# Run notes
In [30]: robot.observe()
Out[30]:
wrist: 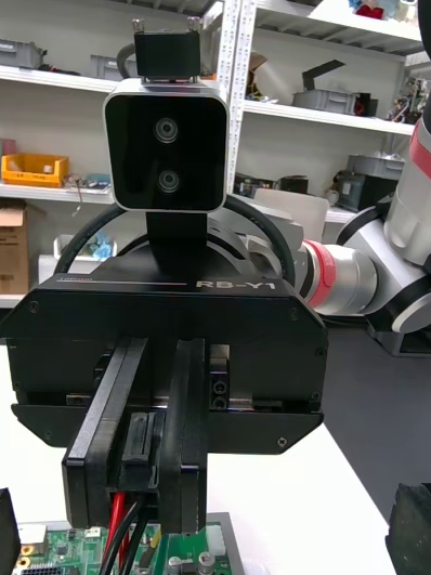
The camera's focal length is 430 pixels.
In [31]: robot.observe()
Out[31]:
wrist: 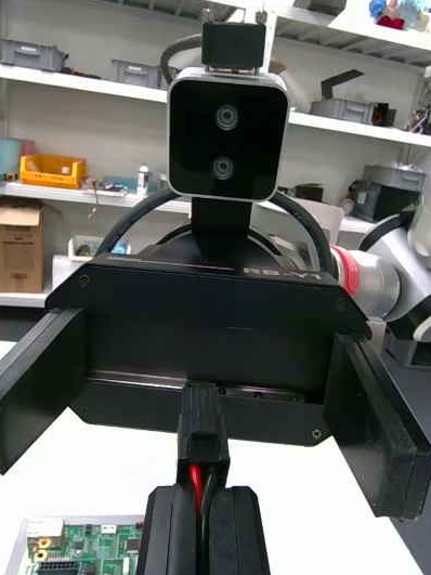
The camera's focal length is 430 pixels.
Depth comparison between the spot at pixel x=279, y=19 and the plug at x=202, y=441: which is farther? the spot at pixel x=279, y=19
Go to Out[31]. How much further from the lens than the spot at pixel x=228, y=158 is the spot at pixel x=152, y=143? 267.8cm
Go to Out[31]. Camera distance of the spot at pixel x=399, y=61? 273.7cm
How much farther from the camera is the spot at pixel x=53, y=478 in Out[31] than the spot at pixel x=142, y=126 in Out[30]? 43.2cm
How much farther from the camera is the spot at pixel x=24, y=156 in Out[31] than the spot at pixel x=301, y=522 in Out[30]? 205.3cm
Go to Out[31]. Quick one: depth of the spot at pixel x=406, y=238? 39.4cm
